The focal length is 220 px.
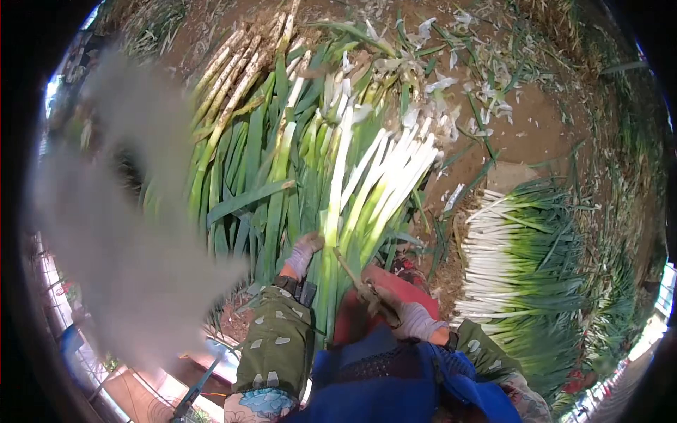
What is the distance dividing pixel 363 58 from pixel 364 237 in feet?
1.749

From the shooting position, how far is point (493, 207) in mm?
1088

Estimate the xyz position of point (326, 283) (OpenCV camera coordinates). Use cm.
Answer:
(-6.4, 15.7, 48.1)

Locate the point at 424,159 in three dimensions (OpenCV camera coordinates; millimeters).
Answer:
(211, -167, 612)

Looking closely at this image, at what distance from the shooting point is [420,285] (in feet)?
2.416

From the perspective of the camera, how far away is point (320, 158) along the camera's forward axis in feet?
1.876

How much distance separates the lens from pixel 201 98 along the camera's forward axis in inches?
15.85

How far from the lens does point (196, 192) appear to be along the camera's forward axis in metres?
0.423

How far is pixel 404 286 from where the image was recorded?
655 mm

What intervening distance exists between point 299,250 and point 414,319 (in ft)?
0.938

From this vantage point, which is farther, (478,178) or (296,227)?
(478,178)

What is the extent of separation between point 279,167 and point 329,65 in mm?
317

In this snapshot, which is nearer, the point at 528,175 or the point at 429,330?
the point at 429,330

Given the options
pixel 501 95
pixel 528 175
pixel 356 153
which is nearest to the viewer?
pixel 356 153

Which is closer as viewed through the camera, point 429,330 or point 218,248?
point 429,330

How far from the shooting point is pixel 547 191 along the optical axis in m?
1.060

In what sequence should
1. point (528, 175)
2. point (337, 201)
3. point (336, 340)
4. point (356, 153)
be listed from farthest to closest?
1. point (528, 175)
2. point (356, 153)
3. point (337, 201)
4. point (336, 340)

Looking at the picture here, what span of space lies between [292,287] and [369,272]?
290mm

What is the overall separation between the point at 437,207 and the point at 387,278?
646 mm

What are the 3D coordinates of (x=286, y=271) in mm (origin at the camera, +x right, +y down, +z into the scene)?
(-143, 121, 436)

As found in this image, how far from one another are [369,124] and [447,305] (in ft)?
3.213

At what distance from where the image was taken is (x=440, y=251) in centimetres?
118.5

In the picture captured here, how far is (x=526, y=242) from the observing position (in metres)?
0.982
